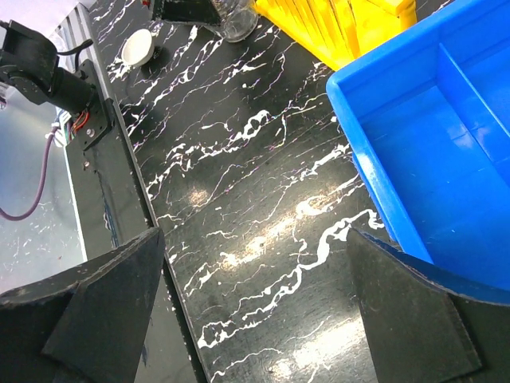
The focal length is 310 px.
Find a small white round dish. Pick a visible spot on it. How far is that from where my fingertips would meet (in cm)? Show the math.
Where the fingertips would meet: at (254, 235), depth ≈ 14.9 cm
Small white round dish: at (139, 47), depth ≈ 51.0 cm
Forward = object depth - fingertip depth = 51.0 - 14.9 = 36.1 cm
Right of the fingertips ≈ -19.5 cm
Down from the fingertips ≈ -26.2 cm
Distance = sqrt(forward^2 + right^2 + down^2) = sqrt(36.1^2 + (-19.5)^2 + (-26.2)^2) = 48.7 cm
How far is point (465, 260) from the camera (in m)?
0.244
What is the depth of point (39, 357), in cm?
6.5
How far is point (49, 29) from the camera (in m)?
0.720
